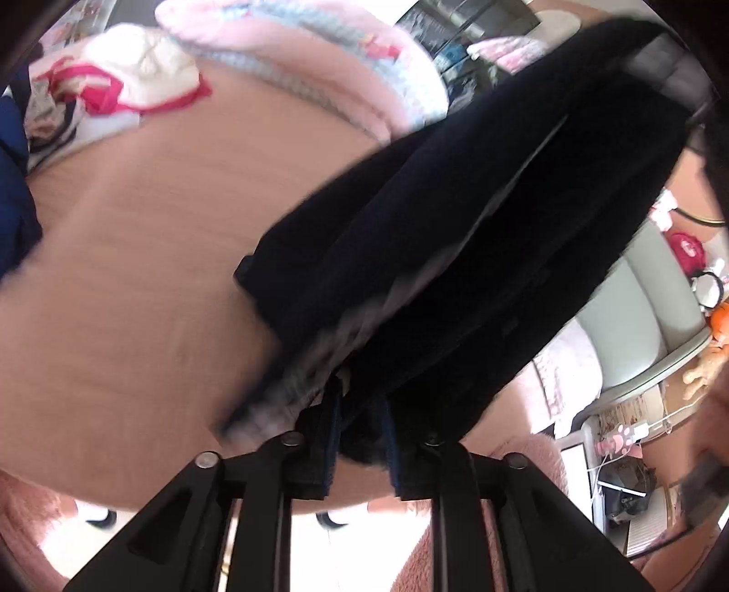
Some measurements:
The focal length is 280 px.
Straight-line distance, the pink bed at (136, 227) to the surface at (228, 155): 6.9 inches.
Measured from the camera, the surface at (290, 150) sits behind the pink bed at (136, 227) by 8.1 inches.
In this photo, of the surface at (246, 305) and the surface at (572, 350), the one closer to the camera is the surface at (246, 305).
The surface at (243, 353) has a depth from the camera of 7.3 inches.
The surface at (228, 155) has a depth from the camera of 11.4 inches.
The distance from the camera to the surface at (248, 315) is 8.0 inches.
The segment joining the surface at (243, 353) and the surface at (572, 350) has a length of 27.0 inches.
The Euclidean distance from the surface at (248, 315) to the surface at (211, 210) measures 4.7 inches.
